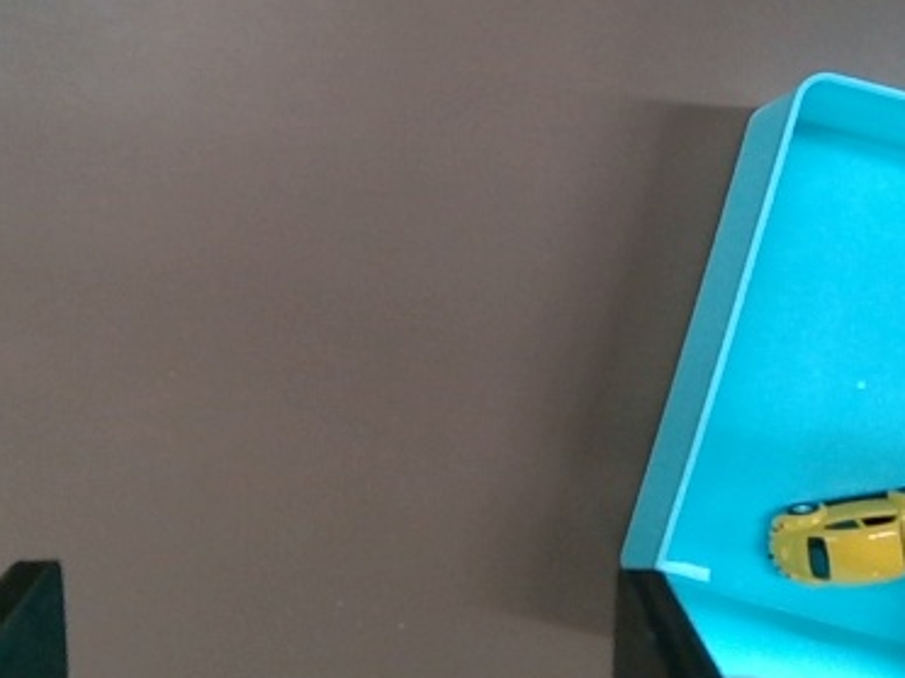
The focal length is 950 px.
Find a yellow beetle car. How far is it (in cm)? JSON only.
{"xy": [881, 535], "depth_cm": 55.2}
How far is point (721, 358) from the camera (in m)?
0.471
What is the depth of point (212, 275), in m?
0.591
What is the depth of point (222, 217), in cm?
58.8
